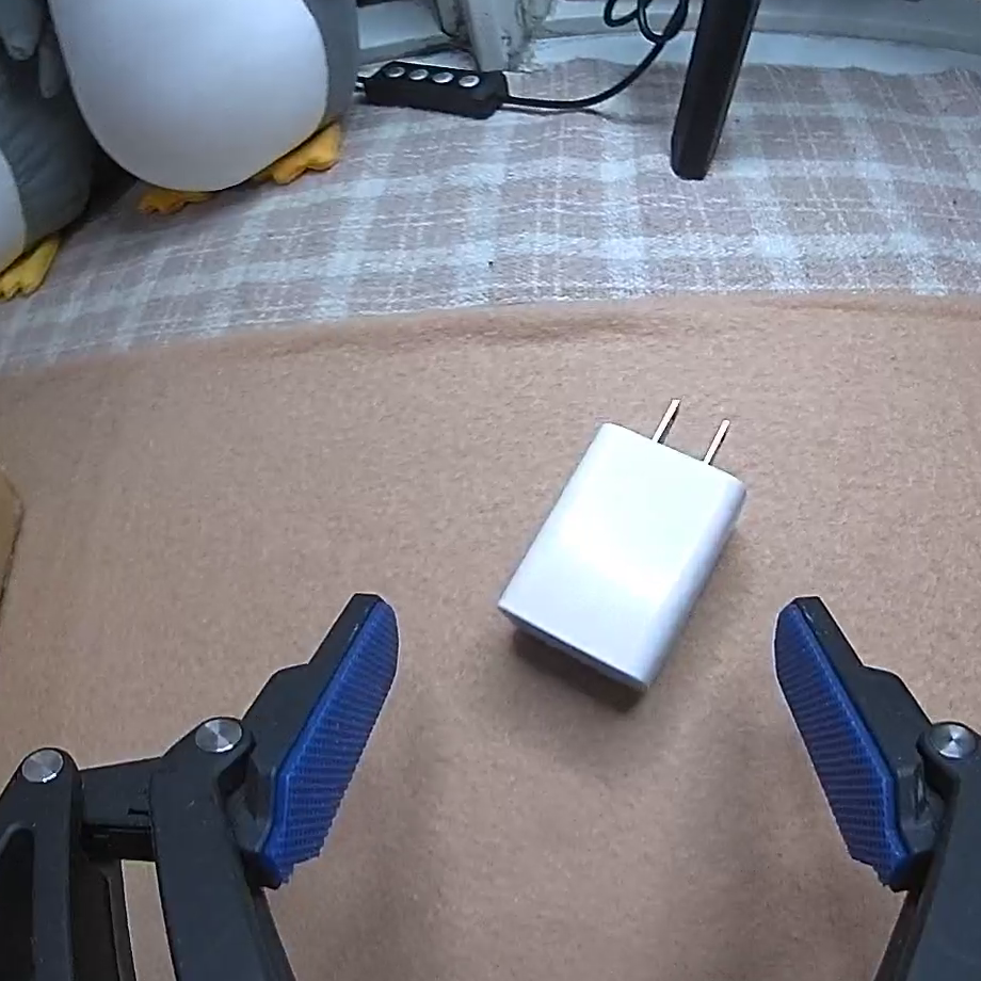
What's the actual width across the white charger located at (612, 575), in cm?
Somewhere near 3.5 centimeters.
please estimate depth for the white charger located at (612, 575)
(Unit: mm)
Roughly 129 millimeters.
